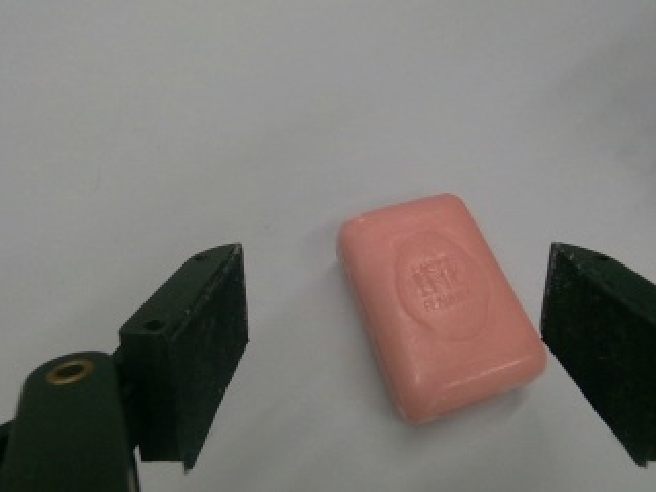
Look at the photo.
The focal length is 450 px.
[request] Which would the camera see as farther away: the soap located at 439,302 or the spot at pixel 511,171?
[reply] The spot at pixel 511,171 sits farther back.
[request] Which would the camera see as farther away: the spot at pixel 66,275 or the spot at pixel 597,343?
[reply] The spot at pixel 66,275 sits farther back.
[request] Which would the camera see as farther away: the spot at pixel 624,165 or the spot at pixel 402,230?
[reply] The spot at pixel 624,165 sits farther back.
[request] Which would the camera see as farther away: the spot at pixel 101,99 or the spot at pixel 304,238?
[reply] The spot at pixel 101,99 sits farther back.
